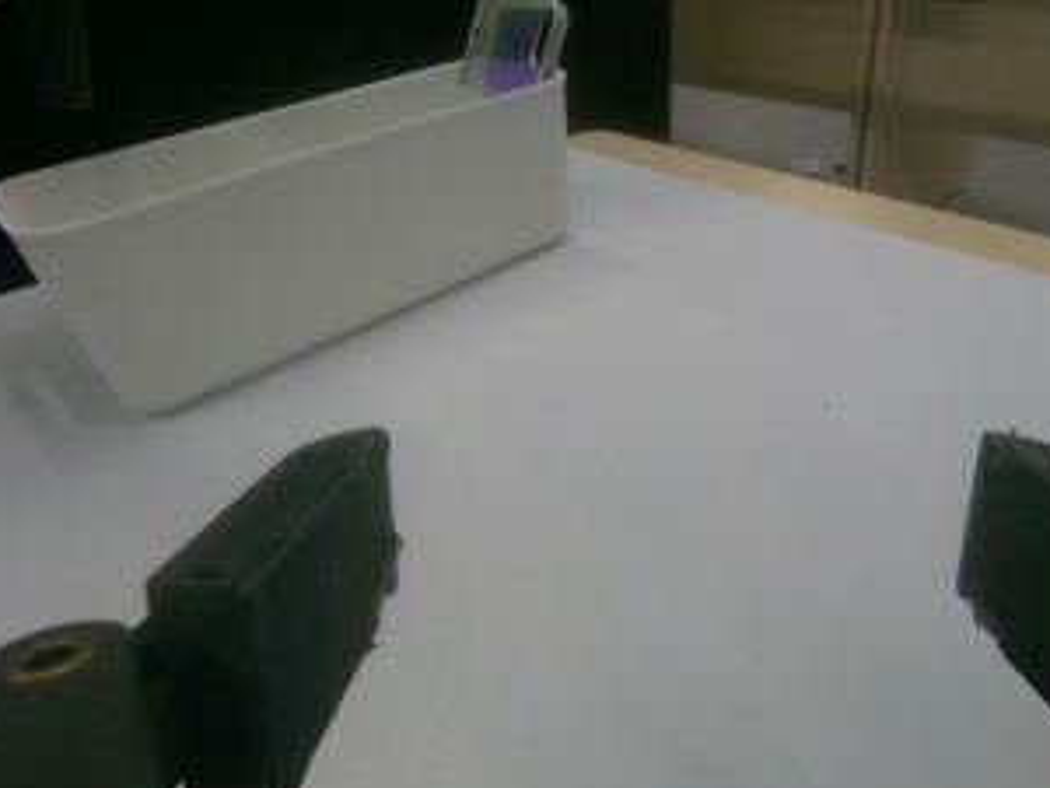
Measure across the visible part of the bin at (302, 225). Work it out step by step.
Actual size ≈ 25.8 cm
Opposite edges: (54, 308), (565, 116)
Size in the image = √((565 - 54)² + (308 - 116)²) = 546 px
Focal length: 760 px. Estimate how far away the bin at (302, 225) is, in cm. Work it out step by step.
Depth = focal length · actual size / size in the image = 760 · 25.8 / 546 = 35.9 cm
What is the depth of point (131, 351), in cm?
32.3
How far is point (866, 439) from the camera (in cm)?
30.0
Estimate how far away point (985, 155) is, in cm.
220.6
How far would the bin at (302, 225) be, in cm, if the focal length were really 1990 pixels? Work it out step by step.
Depth = focal length · actual size / size in the image = 1990 · 25.8 / 546 = 94.0 cm
